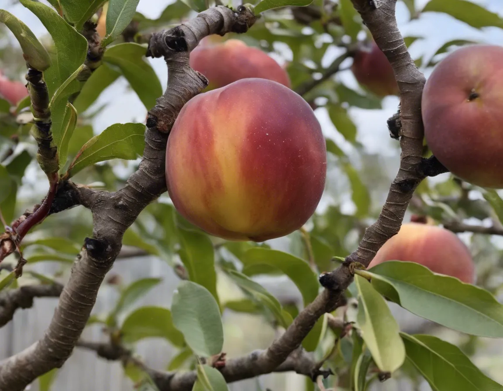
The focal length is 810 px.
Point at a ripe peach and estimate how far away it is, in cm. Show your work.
Position in the image: (246, 161)
Endpoints: (178, 210), (314, 114)
Size in pixels = sqrt((314 - 178)^2 + (210 - 114)^2) = 166 px
Actual size: about 7.2 cm
Distance from the camera = focal length * actual size / size in pixels = 810 * 7.2 / 166 = 35.1 cm
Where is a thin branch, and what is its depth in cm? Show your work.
Position in the image: (324, 75)
Endpoints: (298, 93), (349, 55)
Size in pixels = sqrt((349 - 298)^2 + (93 - 55)^2) = 64 px
Actual size: about 4.8 cm
Distance from the camera = focal length * actual size / size in pixels = 810 * 4.8 / 64 = 60.8 cm
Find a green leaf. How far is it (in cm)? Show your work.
Position in the image: (295, 275)
Endpoints: (260, 247), (322, 325)
Size in pixels = sqrt((322 - 260)^2 + (325 - 247)^2) = 100 px
Actual size: about 5.4 cm
Distance from the camera = focal length * actual size / size in pixels = 810 * 5.4 / 100 = 43.7 cm
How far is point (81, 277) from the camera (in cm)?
37.7
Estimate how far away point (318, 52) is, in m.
0.62
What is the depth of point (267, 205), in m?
0.35
